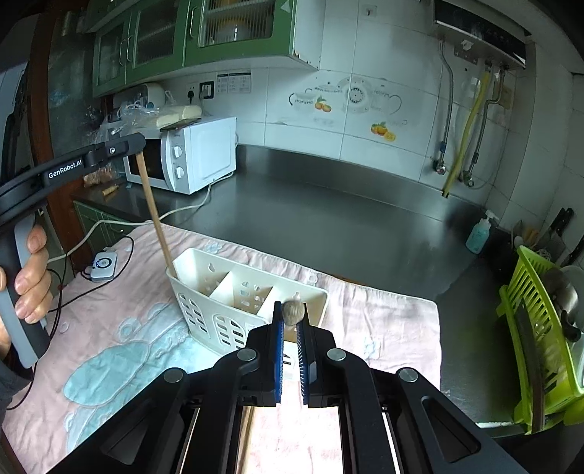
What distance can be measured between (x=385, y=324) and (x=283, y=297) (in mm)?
229

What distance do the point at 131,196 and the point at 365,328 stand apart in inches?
36.58

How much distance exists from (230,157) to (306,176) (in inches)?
12.92

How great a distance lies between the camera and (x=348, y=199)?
875 millimetres

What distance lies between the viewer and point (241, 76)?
819 millimetres

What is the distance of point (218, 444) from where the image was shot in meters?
0.035

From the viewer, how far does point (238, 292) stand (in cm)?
30.3

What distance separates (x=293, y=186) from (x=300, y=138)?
0.202m

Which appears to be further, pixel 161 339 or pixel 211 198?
pixel 211 198

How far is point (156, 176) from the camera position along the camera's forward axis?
2.576ft

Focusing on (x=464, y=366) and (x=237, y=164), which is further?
(x=237, y=164)

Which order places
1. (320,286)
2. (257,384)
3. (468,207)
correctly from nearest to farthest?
(257,384), (320,286), (468,207)

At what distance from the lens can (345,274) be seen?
0.520 meters

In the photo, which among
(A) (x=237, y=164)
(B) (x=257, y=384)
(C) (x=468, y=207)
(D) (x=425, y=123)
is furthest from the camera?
(A) (x=237, y=164)

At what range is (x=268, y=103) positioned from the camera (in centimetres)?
86.1

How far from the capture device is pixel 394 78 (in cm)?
65.1

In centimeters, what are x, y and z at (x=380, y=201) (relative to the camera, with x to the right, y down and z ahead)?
(35.9, -14.6, 89.8)

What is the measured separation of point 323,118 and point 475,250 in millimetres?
752

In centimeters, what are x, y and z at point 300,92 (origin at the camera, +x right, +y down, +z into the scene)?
(3.6, -56.9, 80.0)

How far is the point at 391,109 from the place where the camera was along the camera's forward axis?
2.362ft

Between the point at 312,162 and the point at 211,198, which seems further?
the point at 312,162

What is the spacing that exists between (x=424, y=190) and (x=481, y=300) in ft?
1.609

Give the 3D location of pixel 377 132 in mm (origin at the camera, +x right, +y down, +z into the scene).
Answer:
(324, -399, 786)
